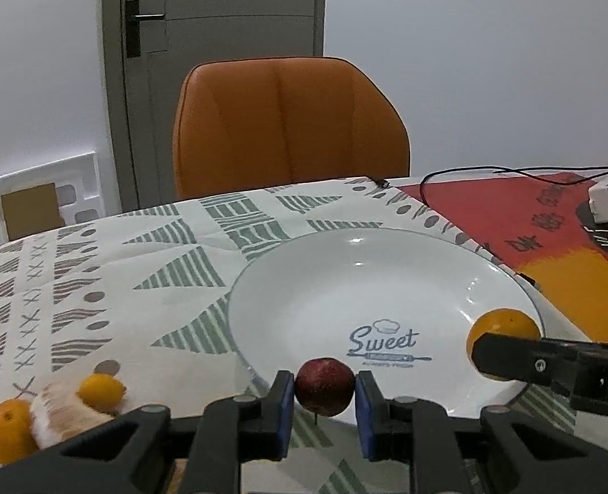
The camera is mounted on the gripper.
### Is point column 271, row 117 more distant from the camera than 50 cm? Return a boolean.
true

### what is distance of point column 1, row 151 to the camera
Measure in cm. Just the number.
130.1

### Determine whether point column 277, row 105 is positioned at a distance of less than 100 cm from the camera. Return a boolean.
true

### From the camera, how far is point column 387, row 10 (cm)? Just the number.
122.5

